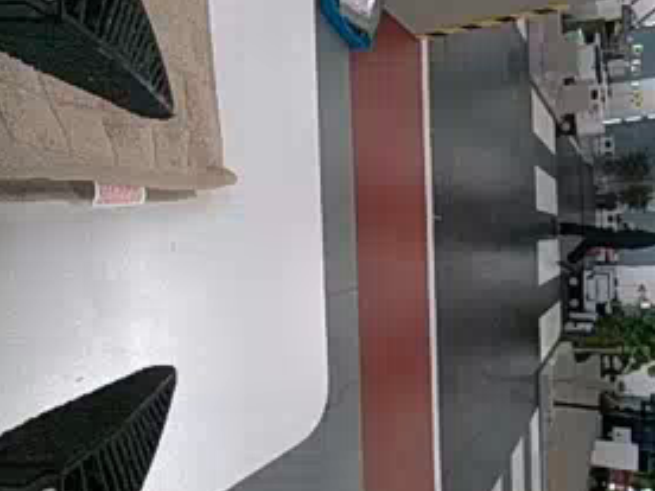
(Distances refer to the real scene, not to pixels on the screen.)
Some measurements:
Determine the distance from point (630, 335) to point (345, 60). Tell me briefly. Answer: Roughly 7.56 m in a straight line.
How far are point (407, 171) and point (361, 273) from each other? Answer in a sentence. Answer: It's about 0.75 m.
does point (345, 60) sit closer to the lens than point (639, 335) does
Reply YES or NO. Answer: YES
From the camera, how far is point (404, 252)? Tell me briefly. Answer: Around 2.65 m.
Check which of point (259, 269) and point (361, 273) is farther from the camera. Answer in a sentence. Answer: The more distant is point (361, 273).
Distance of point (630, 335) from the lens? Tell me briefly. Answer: About 7.67 m.
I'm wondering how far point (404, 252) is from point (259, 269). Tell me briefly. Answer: Roughly 2.32 m.
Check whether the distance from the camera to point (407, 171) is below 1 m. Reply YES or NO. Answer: NO
